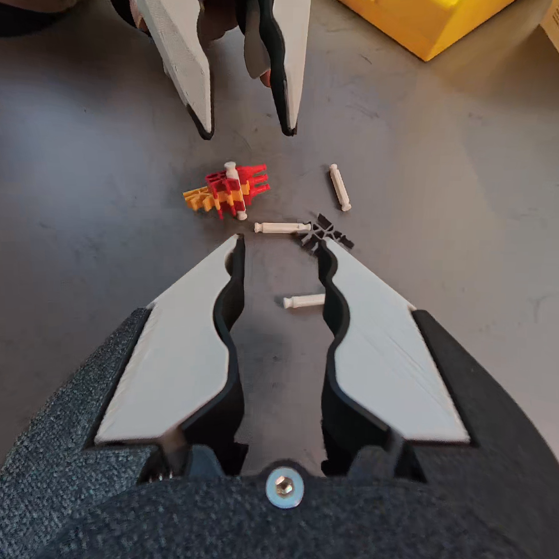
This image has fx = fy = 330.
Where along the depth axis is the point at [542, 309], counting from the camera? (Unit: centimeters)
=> around 19.3 centimeters
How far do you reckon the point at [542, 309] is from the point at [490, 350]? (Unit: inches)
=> around 1.8 inches
